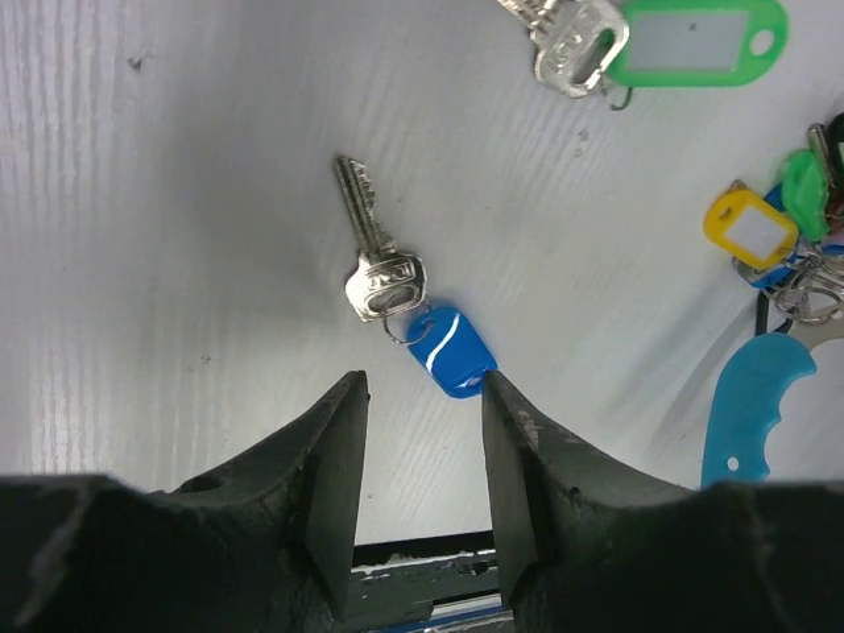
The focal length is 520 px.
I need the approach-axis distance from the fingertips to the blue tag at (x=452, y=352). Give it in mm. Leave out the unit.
22

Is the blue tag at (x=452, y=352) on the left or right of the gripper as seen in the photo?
right

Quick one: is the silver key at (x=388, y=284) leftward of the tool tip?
Yes.

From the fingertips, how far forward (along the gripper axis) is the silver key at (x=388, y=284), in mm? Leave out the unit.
27

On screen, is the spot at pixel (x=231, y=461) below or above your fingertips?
Below.

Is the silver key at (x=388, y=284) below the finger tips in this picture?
No.

